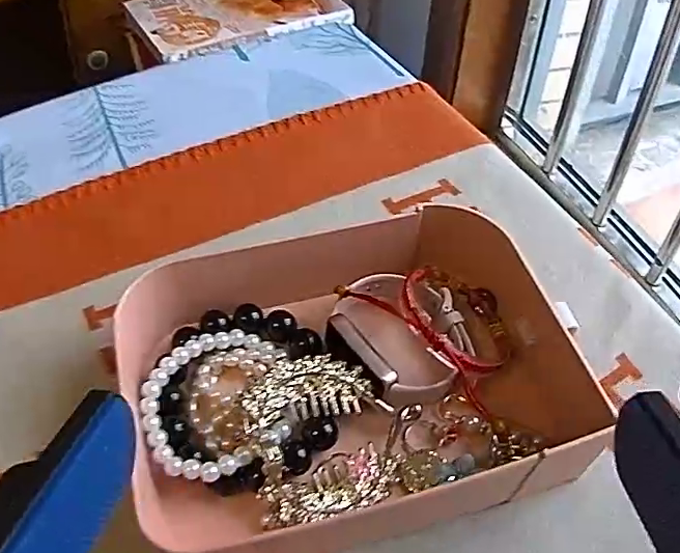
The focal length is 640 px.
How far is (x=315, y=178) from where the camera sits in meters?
0.378

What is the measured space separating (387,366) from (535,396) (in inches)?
2.83

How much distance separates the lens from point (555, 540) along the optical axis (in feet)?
0.791

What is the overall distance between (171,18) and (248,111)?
1.236 feet

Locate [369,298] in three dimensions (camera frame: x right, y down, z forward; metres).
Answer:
(0.013, 0.010, 0.277)

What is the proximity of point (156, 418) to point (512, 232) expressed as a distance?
21.8 centimetres

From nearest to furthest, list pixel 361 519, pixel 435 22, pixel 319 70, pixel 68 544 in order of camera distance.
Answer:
pixel 68 544
pixel 361 519
pixel 319 70
pixel 435 22

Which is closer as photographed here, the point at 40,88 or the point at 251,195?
the point at 251,195

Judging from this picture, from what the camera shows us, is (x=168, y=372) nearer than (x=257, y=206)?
Yes

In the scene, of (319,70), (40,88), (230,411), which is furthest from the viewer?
(40,88)

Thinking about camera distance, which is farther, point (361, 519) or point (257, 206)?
point (257, 206)

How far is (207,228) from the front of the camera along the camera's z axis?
0.350 metres

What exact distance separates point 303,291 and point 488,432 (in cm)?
10.9

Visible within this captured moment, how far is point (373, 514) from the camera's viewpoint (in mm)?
207

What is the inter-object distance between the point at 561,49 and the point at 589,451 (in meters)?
0.816

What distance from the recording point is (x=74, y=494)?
90 mm

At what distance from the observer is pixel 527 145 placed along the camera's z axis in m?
0.956

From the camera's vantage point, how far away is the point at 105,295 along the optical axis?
1.037 ft

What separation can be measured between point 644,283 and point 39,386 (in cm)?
74.0

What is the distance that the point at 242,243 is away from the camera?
34.3 cm

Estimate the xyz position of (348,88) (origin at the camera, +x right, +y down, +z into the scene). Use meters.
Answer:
(0.006, -0.134, 0.444)

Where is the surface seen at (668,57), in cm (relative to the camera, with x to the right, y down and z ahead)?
(37.4, -24.5, 62.7)

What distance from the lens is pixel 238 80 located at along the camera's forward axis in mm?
449
